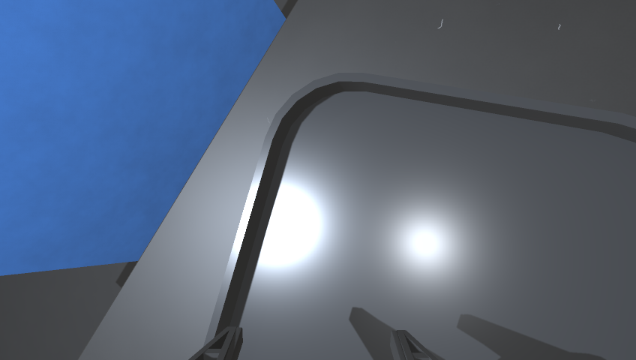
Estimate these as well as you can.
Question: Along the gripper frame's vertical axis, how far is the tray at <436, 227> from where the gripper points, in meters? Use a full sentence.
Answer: In the wrist camera image, the vertical offset of the tray from the gripper's pointing line is 0.02 m up.

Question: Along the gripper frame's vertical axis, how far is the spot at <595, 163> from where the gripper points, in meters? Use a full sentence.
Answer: In the wrist camera image, the vertical offset of the spot at <595, 163> from the gripper's pointing line is 0.06 m up.

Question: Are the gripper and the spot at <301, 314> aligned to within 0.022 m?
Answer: Nope.

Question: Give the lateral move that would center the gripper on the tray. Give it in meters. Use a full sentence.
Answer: The lateral shift required before the jaws line up with the tray is 0.06 m right.

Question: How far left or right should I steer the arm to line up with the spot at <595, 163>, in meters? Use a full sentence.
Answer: The left/right displacement of the spot at <595, 163> relative to the tool tip is 0.13 m right.

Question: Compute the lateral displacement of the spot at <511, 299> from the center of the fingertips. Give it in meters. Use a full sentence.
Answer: Relative to the jaws, the side-to-side position of the spot at <511, 299> is 0.09 m right.

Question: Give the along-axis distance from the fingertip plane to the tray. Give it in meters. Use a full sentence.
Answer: In the pointing direction, the distance still to close between the jaws and the tray is 0.06 m.

